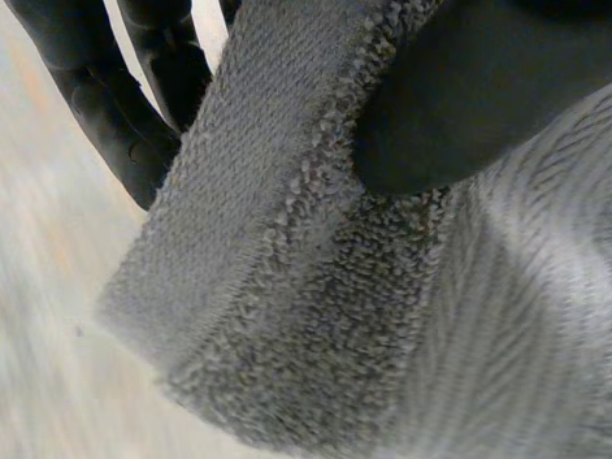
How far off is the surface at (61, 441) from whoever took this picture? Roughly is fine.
Close to 55 cm.
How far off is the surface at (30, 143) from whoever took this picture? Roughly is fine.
Close to 56 cm.
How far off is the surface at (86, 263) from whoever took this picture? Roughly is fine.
Close to 56 cm.
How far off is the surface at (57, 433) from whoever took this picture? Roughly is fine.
Close to 55 cm.
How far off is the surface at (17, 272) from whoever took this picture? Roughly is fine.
Close to 55 cm.
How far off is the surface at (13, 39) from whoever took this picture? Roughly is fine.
Close to 56 cm.
